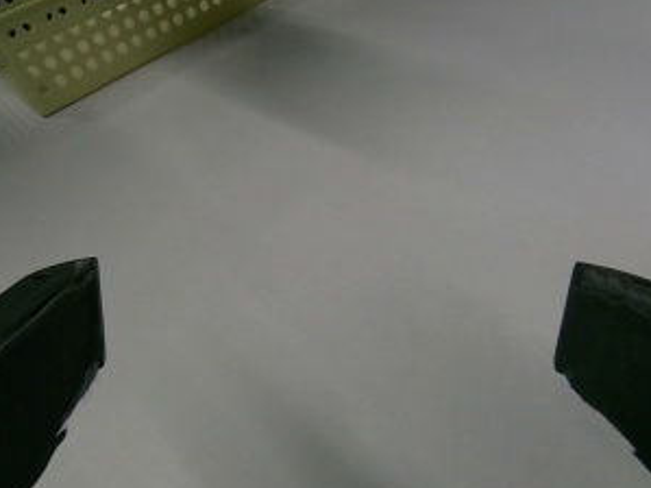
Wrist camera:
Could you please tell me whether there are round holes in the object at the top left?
Yes, there are.
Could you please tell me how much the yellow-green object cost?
I'm sorry, but I can't tell its price from the photo.
In terms of distance to the camera, which is greater: pixel column 170, row 245 or pixel column 279, row 72?
pixel column 279, row 72
Which sits further from the lens, pixel column 477, row 70 or the basket @ column 90, row 31?
the basket @ column 90, row 31
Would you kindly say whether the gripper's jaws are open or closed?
They are open.
